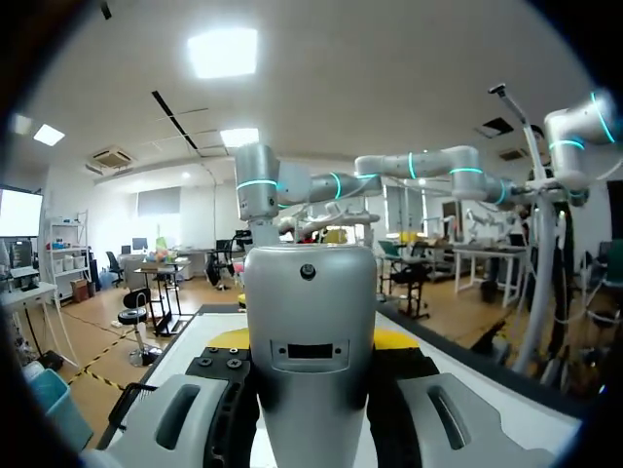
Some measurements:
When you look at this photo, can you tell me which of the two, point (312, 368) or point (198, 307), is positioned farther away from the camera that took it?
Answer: point (198, 307)
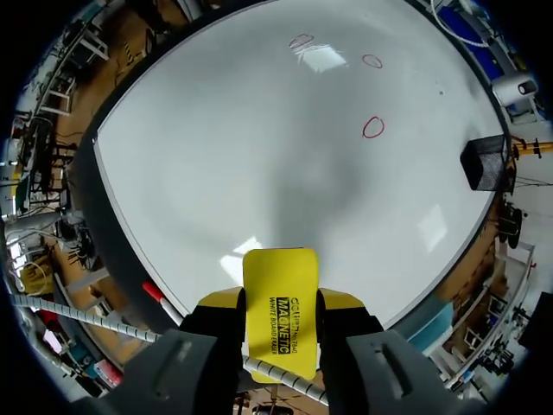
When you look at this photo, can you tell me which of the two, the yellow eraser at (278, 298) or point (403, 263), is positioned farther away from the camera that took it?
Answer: point (403, 263)
